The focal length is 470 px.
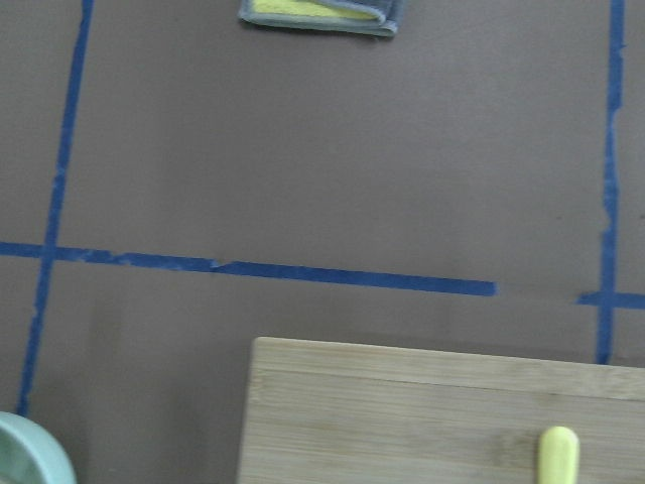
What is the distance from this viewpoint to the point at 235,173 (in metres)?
0.34

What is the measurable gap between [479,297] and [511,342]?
3.6 cm

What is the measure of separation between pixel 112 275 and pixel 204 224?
0.08m

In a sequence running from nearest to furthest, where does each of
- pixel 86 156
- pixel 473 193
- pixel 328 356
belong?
pixel 328 356
pixel 473 193
pixel 86 156

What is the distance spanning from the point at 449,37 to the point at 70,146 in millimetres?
298

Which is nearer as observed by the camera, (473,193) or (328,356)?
(328,356)

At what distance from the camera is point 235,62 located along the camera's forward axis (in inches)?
13.97

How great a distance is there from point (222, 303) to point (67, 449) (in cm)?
15.1

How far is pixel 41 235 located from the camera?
35.0 centimetres

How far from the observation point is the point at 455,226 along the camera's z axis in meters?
0.33

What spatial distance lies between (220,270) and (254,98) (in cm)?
13.1

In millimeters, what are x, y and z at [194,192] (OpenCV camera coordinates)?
(-96, -36, 345)

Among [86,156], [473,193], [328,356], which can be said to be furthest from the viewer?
[86,156]

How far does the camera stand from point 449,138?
33.5 centimetres

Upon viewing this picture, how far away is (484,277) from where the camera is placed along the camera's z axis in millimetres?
322

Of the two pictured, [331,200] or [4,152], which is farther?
[4,152]

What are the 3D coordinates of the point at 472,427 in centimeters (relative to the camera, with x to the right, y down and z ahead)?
(9.4, 11.8, 29.5)

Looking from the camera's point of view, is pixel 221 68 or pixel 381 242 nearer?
pixel 381 242

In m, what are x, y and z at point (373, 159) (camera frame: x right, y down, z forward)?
(0.036, -0.058, 0.338)

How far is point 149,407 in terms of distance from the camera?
33.0 cm

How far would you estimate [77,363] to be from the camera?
0.34m

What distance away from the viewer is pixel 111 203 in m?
0.35

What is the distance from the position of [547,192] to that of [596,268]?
0.06 metres
